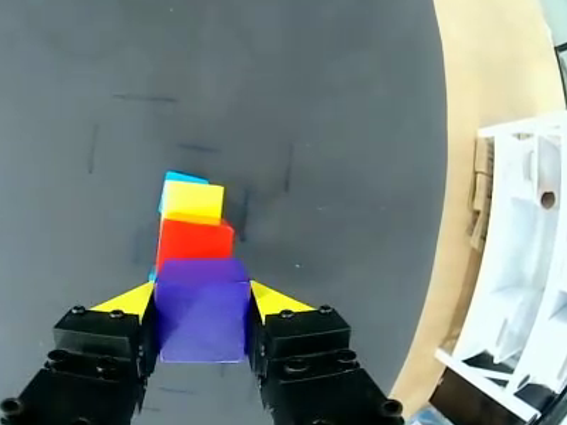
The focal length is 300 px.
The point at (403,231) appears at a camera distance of 0.283 m.
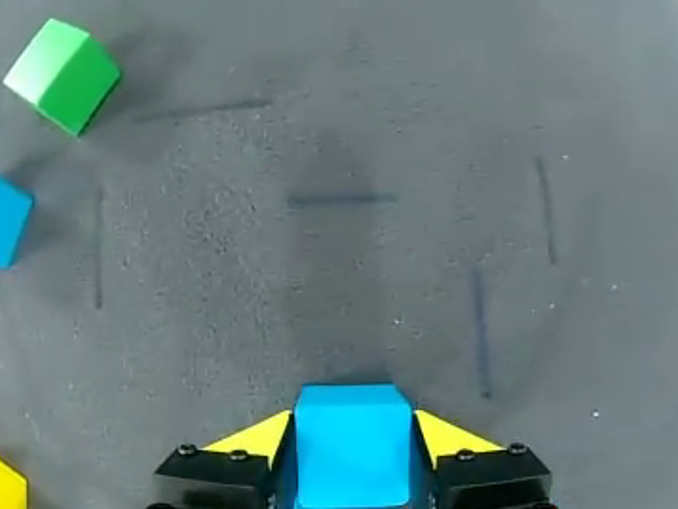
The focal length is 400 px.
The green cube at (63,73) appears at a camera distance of 0.101 m.
